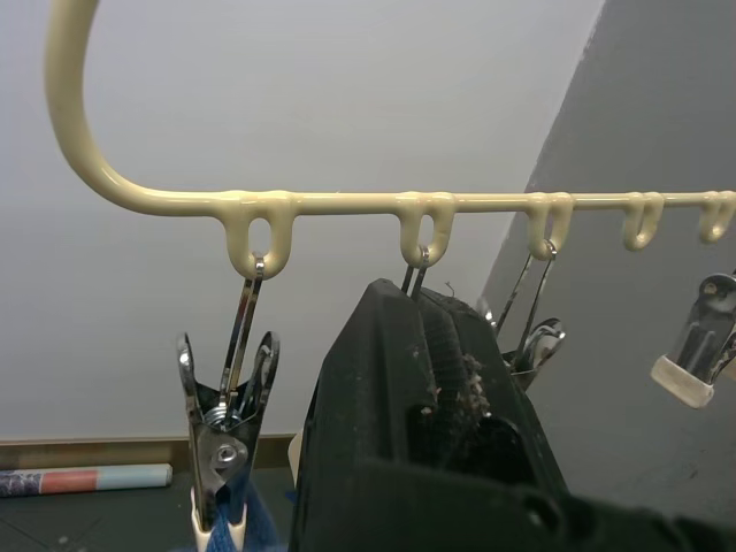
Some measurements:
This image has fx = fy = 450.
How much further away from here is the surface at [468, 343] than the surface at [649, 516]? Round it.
2 cm.
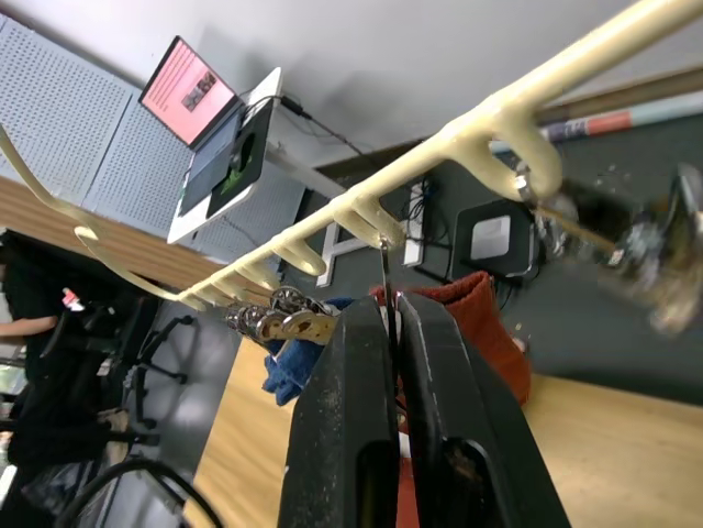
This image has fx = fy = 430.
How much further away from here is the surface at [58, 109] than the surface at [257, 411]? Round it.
80 cm.
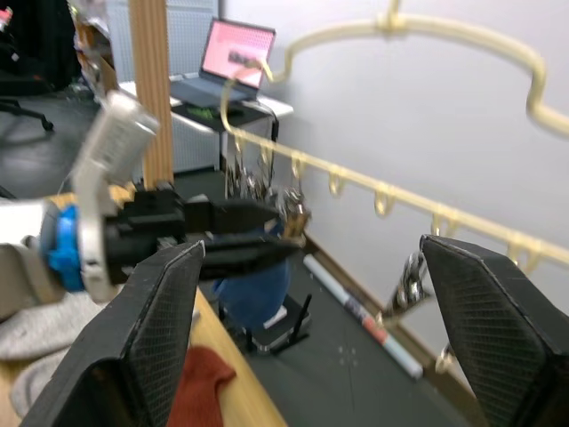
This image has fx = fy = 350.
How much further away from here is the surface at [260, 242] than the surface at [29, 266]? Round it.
5 cm.
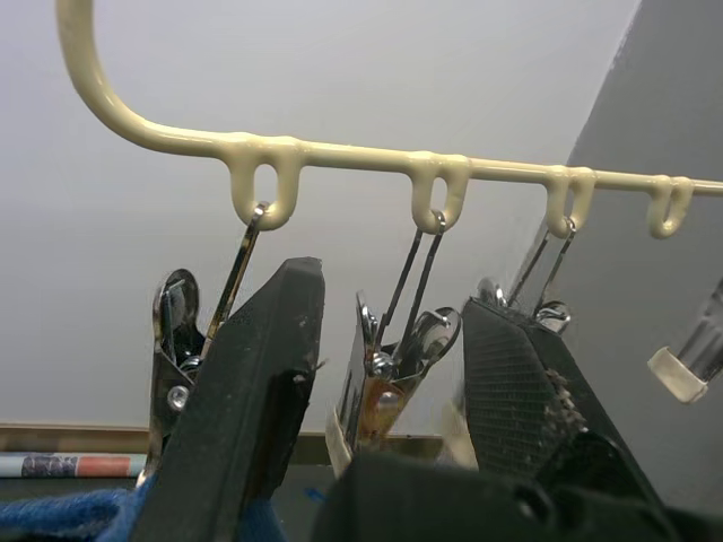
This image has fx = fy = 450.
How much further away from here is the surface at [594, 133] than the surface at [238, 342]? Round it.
68 cm.
